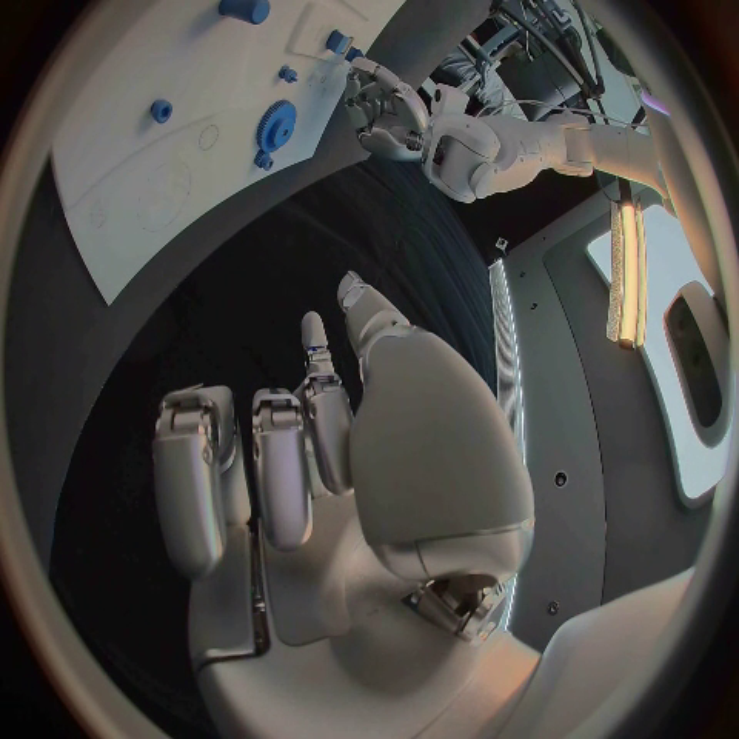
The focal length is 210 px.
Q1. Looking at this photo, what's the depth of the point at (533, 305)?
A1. 178cm

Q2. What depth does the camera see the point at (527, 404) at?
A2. 147cm

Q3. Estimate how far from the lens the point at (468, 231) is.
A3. 243cm

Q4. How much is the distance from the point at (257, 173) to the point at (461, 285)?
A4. 179cm

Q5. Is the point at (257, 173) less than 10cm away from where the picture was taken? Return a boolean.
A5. False

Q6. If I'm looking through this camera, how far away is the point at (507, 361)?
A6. 184cm

